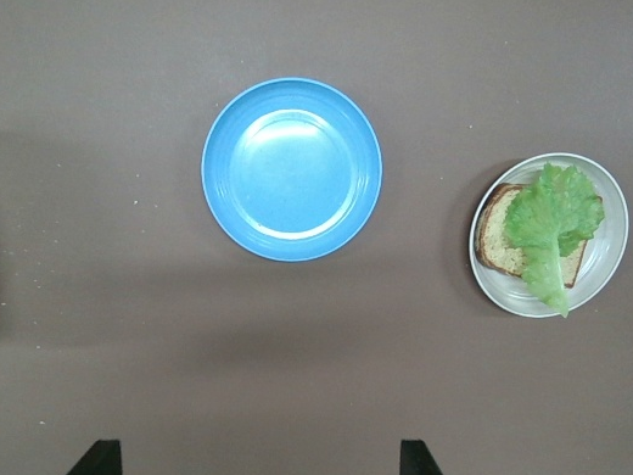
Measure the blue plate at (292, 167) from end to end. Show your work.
Physical size ≈ 20.0 cm
Edges: (292, 78), (292, 261)
Size in the image = 261 - 78 = 183 px
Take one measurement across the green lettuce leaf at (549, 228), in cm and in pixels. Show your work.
Physical size ≈ 15.0 cm
Edges: (528, 288), (573, 165)
Size in the image = √((573 - 528)² + (288 - 165)²) = 131 px
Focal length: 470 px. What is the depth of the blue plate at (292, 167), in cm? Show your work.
Distance = focal length × physical size / size in the image = 470 × 20.0 / 183 = 51.4 cm
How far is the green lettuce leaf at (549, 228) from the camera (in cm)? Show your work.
Distance = focal length × physical size / size in the image = 470 × 15.0 / 131 = 53.8 cm
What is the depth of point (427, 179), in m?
0.559
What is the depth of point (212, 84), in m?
0.516
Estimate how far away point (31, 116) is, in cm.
50.8
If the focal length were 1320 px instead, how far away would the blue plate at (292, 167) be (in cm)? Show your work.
Distance = focal length × physical size / size in the image = 1320 × 20.0 / 183 = 144.3 cm
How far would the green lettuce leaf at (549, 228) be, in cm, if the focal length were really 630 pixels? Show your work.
Distance = focal length × physical size / size in the image = 630 × 15.0 / 131 = 72.1 cm
